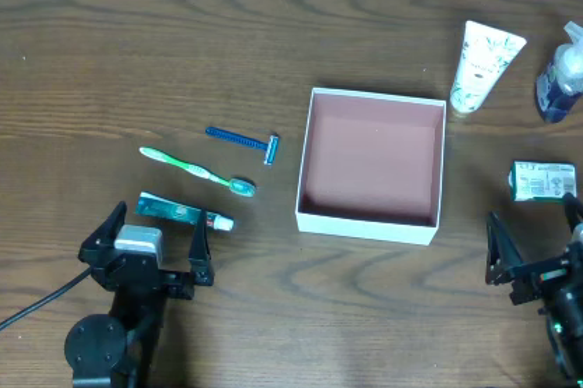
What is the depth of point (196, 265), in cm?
70.7
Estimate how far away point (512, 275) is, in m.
0.660
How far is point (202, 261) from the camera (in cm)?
69.7
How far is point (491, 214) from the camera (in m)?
0.707
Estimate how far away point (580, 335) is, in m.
0.649
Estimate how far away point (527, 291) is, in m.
0.662
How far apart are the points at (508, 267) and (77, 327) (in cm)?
42.6
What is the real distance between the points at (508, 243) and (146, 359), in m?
0.399
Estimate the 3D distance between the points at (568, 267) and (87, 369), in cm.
48.1
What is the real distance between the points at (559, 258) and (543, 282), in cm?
3.3
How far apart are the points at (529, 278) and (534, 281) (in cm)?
0.7
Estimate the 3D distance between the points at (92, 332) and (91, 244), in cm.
12.9
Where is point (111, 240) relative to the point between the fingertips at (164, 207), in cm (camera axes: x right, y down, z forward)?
-6.1, 3.9, -0.6
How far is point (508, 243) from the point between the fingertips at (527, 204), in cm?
7.5
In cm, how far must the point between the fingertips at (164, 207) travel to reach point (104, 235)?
7.9
